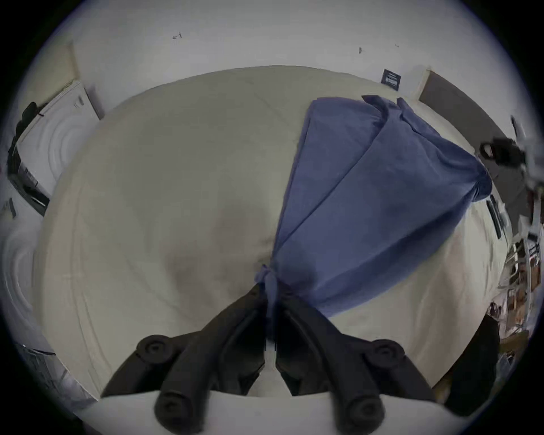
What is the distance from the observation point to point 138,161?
18.9 cm

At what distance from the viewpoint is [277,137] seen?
206 millimetres

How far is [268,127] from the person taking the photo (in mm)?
219

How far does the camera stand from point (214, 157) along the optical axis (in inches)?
7.29

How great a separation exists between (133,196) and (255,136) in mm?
187

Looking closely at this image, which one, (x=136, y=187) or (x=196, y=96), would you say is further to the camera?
(x=196, y=96)

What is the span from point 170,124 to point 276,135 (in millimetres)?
217

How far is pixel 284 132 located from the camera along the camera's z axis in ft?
0.696

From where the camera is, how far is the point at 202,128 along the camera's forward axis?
0.220 m

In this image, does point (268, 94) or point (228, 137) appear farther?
point (268, 94)

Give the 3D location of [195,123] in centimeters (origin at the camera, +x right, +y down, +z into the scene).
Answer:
(-13.5, -16.7, 23.1)

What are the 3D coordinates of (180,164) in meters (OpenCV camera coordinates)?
(-0.119, -0.070, 0.180)

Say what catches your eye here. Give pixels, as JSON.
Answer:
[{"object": "shirt", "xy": [369, 191]}]

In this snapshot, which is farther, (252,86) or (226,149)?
(252,86)

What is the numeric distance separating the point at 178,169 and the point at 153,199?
0.050 metres

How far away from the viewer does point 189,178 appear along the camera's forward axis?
17.0cm

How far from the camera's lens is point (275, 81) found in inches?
14.24

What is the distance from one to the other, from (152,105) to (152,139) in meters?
0.287
